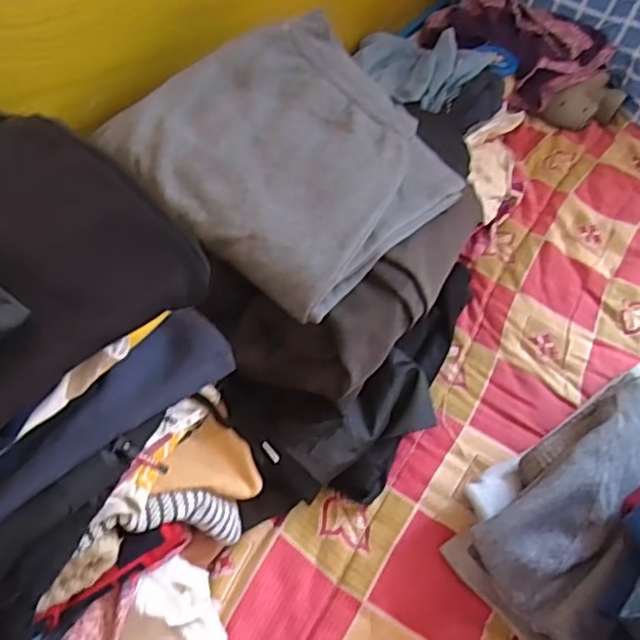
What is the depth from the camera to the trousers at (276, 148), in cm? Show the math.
Edges: (177, 72), (361, 279)
Physical size across the line of sight ~ 24.5 cm
Apparent size = sqrt((361 - 177)**2 + (279 - 72)**2) = 277 px
Focal length ~ 600 px
Depth = focal length * physical size / apparent size = 600 * 24.5 / 277 = 53.1 cm
